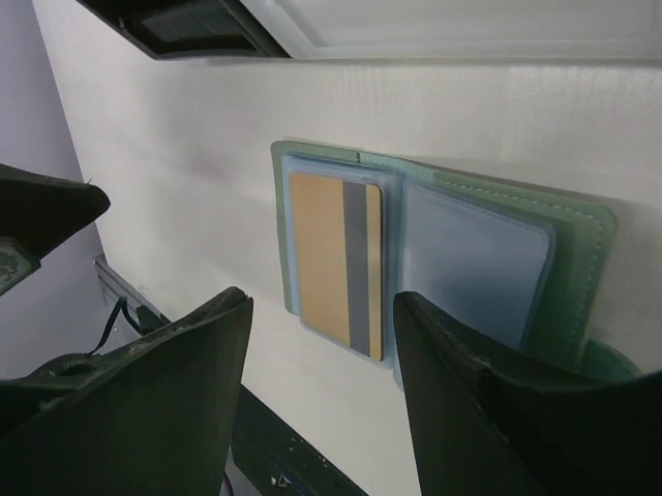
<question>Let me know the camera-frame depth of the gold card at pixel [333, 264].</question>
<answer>199 mm from the camera.</answer>
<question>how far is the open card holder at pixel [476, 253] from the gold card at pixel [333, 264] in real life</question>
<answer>They're about 74 mm apart.</answer>
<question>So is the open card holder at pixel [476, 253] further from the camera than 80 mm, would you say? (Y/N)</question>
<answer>Y</answer>
